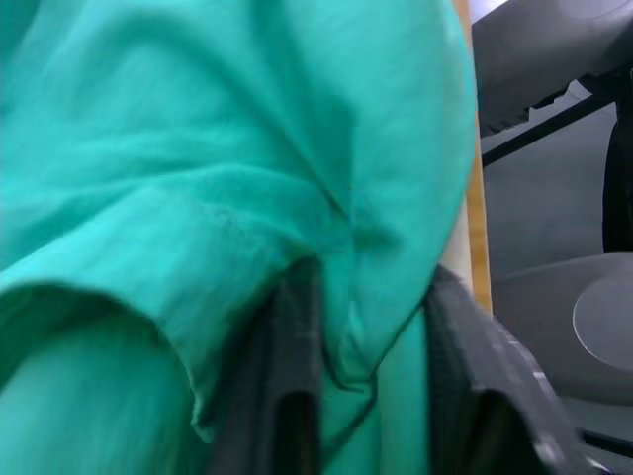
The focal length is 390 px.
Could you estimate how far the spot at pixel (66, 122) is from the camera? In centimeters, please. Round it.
~9 centimeters.
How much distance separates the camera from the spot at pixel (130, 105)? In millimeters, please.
~90 millimeters.
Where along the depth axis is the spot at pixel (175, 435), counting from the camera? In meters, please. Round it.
~0.07 meters.
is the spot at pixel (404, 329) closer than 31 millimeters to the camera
No.
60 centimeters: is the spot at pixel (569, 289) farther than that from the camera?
No.
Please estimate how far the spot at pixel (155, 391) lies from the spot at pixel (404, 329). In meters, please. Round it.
~0.05 meters.
